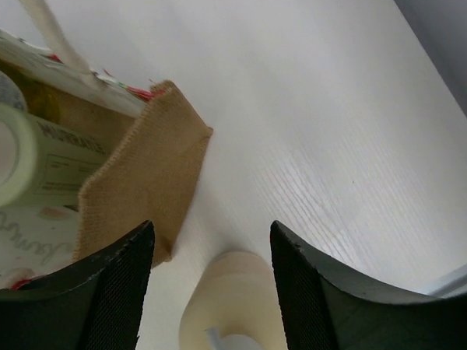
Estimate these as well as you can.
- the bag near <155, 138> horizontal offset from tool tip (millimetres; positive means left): 33
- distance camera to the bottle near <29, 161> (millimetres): 191
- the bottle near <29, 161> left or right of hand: left
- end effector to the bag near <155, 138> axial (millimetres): 54
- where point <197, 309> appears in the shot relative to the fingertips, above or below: below
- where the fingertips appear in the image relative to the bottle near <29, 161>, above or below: below
